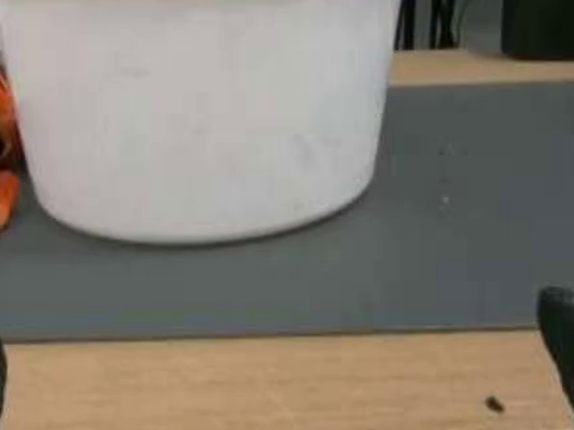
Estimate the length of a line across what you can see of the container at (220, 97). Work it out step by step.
Actual span: about 17.0 cm
Edge pixels: (19, 108), (386, 88)
Span in pixels = sqrt((386 - 19)^2 + (108 - 88)^2) = 368 px
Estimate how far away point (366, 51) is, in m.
0.277
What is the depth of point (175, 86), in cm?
25.1
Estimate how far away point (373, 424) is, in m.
0.177
